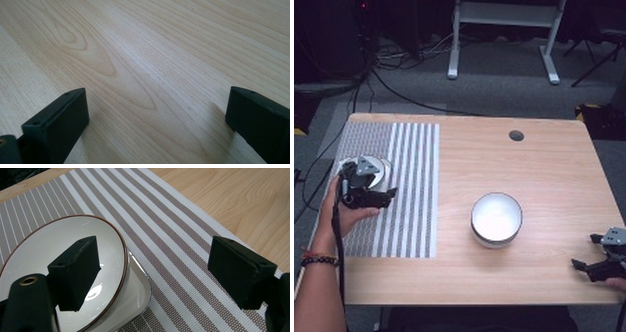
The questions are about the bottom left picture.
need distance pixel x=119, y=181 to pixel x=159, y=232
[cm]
14.3 cm
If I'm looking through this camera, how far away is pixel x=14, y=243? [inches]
9.4 in
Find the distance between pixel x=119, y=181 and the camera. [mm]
285 mm
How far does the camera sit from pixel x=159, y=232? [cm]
22.0 cm
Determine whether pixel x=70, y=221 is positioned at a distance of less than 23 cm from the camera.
yes
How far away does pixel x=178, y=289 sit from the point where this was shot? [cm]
17.8 cm
